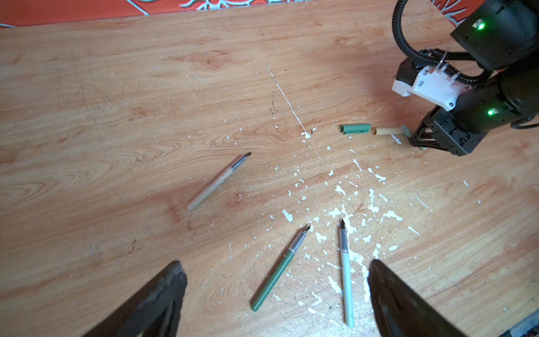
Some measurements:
Suppose you drive the end effector forward by 0.26 meters. Would you still come up short of the pale mint pen at x=345, y=256?
A) Yes
B) No
Answer: B
How far forward is the dark green pen at x=300, y=238, measured from the fingertips along where the gripper points?
A) 0.132 meters
B) 0.209 meters
C) 0.333 meters
D) 0.529 meters
Answer: A
How should I move, left or right, to get my gripper in line with the dark green pen at x=300, y=238?
A) left
B) right
Answer: B
Relative to my gripper, is the pale mint pen at x=345, y=256 on the left or the right?
A) right
B) left
Answer: A
